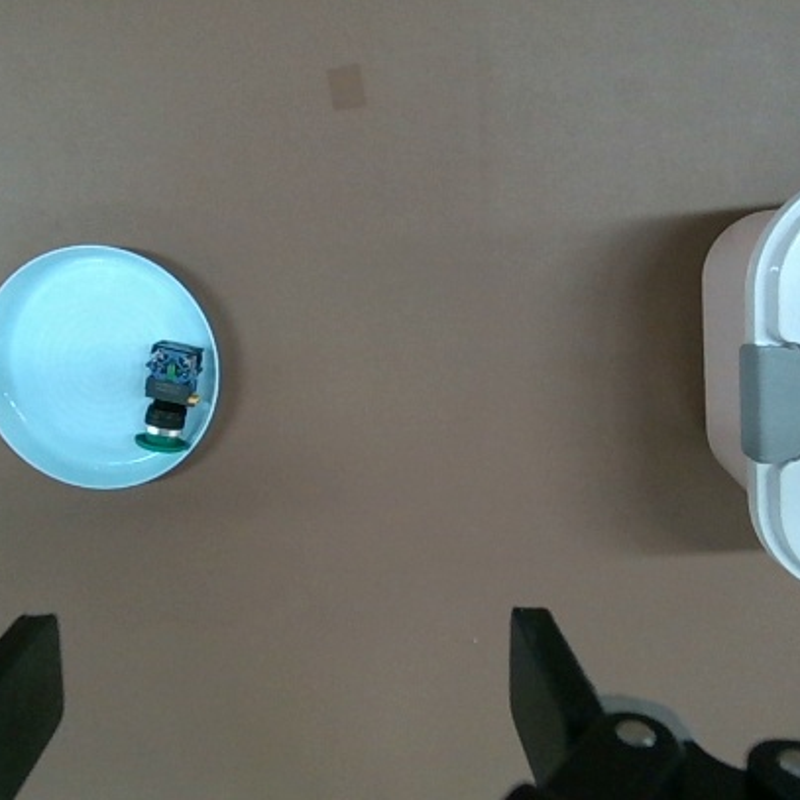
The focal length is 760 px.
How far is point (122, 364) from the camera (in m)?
0.58
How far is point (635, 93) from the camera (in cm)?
53.3
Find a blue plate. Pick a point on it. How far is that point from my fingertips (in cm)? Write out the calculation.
Where the fingertips would meet: at (290, 624), depth ≈ 16.4 cm
Blue plate: at (71, 327), depth ≈ 58.1 cm
Ahead = object depth − fingertip depth = 58.1 − 16.4 = 41.7 cm
Right of the fingertips ≈ -19.3 cm
Down from the fingertips ≈ -6.9 cm
Distance = √(ahead² + right² + down²) = √(41.7² + (-19.3)² + (-6.9)²) = 46.5 cm
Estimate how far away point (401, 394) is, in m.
0.58
